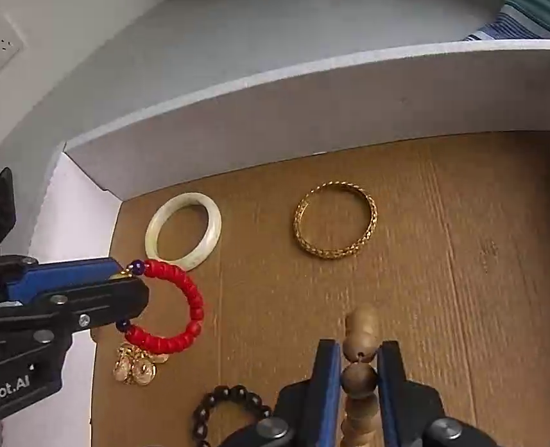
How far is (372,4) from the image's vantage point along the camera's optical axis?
44.5cm

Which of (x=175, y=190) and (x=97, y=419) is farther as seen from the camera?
(x=175, y=190)

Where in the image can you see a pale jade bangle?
(184, 229)

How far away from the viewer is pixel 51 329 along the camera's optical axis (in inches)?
4.32

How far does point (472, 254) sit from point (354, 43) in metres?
0.282

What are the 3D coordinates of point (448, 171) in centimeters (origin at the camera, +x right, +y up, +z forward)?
(13.3, 4.2, 28.4)

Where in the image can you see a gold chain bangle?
[335,219]

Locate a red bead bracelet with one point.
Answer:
(171, 306)

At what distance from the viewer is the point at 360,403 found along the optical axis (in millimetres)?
112

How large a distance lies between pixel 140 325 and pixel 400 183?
0.783ft

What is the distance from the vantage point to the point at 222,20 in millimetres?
533

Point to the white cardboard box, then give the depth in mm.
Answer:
(335, 91), 270 mm

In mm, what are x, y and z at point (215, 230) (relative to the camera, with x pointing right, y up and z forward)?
(-48, -6, 317)

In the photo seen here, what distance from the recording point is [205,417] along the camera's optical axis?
24.9cm

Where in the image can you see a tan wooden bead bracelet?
(360, 380)

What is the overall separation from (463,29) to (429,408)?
432 millimetres

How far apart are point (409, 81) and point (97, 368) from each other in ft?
1.106

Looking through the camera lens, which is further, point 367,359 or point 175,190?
point 175,190

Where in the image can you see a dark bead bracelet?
[226,409]

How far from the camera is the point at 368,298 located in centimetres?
25.6

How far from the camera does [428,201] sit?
10.90 inches

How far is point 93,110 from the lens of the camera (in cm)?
52.3
